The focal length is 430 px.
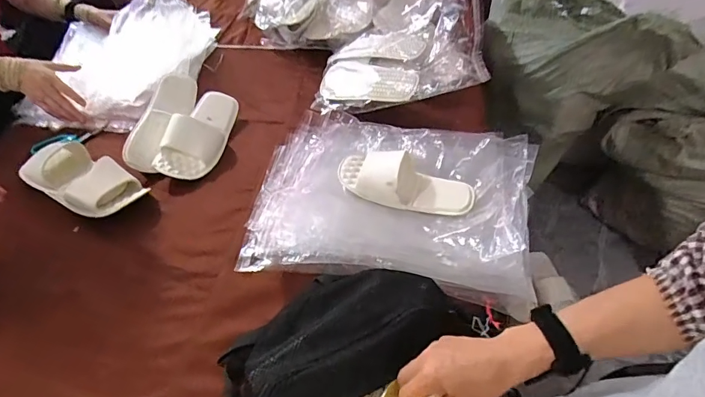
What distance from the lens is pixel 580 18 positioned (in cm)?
137.1

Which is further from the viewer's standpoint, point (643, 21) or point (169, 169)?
point (643, 21)

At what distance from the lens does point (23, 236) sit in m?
0.687

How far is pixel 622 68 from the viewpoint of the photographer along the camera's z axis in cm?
121.0

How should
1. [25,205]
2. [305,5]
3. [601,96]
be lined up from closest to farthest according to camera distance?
[25,205] < [305,5] < [601,96]

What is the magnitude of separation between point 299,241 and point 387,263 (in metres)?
0.130

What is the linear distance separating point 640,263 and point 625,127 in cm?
50.6

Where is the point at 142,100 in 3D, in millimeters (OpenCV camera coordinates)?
(-440, -206, 895)

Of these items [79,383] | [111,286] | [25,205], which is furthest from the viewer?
[25,205]

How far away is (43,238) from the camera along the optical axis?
2.242 ft

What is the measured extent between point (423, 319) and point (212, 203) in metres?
0.421

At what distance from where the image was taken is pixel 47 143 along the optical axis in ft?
2.739

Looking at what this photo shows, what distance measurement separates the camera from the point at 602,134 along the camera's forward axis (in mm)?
1588

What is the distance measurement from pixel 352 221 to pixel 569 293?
1.079 m

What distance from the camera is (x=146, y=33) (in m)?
1.055

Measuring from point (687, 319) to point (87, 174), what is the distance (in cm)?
83.6

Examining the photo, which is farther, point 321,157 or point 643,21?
point 643,21

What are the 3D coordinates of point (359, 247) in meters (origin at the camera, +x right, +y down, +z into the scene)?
(0.009, 0.069, 0.601)

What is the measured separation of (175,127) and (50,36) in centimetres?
72.8

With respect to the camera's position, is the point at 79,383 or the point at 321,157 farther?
the point at 321,157

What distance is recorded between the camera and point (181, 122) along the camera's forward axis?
0.771m

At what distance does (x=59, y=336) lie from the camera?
1.902 feet

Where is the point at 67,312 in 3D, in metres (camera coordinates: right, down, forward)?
(-0.406, 0.163, 0.605)
